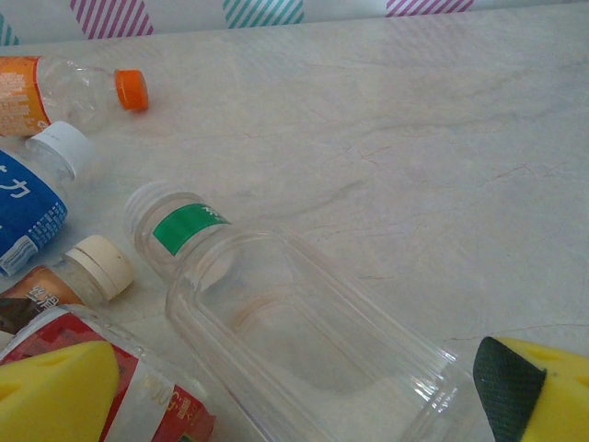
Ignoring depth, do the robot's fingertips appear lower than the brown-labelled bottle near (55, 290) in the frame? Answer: yep
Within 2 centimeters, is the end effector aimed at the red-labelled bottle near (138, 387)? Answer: nope
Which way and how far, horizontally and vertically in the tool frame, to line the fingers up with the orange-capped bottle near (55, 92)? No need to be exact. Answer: 18 centimeters to the left, 4 centimeters up
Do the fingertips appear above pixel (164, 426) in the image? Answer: yep
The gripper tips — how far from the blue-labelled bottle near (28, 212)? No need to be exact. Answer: 17 centimeters
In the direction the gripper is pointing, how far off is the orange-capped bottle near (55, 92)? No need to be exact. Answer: 22 centimeters
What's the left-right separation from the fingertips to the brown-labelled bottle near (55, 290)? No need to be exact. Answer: 10 centimeters to the left
